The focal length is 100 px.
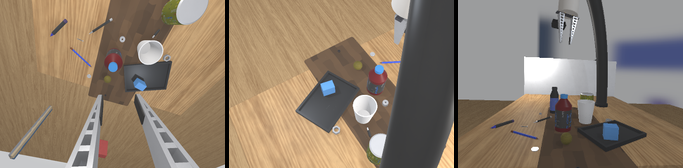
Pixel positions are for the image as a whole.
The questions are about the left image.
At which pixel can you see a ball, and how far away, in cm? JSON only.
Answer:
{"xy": [107, 79], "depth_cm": 44.9}

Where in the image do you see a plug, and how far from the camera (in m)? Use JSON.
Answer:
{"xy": [156, 33], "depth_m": 0.363}

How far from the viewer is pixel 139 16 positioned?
345 mm

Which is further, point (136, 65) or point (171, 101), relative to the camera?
point (171, 101)

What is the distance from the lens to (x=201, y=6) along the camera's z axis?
0.240 m

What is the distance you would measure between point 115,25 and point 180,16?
0.204 m

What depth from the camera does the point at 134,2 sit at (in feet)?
1.069

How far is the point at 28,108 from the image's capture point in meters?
2.018

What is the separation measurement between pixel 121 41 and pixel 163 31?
16.6 centimetres

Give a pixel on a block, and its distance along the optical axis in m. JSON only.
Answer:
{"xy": [139, 84], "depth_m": 0.440}

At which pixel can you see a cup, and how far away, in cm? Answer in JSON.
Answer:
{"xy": [150, 51], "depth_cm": 39.2}

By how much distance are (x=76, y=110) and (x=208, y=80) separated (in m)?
2.011

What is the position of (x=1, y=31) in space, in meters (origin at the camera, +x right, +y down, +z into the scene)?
(-1.445, -0.680, 1.247)

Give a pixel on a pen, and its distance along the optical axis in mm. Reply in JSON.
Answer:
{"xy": [101, 25], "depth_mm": 358}

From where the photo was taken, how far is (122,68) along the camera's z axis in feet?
1.491

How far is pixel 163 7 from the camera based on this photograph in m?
0.329

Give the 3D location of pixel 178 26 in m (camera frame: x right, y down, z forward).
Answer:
(0.244, -0.216, 0.356)

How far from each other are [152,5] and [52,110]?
2.341 m

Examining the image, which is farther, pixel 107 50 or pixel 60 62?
pixel 60 62

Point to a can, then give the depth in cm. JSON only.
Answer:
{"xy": [183, 11], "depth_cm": 24.7}

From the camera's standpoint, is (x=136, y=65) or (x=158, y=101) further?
(x=158, y=101)

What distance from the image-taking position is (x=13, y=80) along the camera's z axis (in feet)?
5.407

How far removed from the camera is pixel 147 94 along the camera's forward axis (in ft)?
1.736
